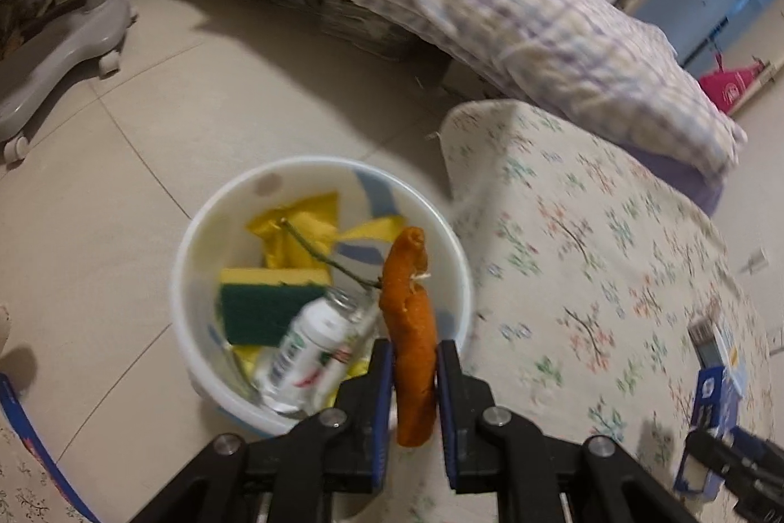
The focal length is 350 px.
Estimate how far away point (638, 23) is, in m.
1.135
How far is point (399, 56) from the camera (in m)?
0.822
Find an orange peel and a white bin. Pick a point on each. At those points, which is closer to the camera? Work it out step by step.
Orange peel: pixel (410, 328), depth ≈ 11.4 cm
White bin: pixel (204, 227), depth ≈ 18.3 cm
Compare the depths: 11.4 < 18.3
Closer: orange peel
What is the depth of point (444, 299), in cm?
22.6
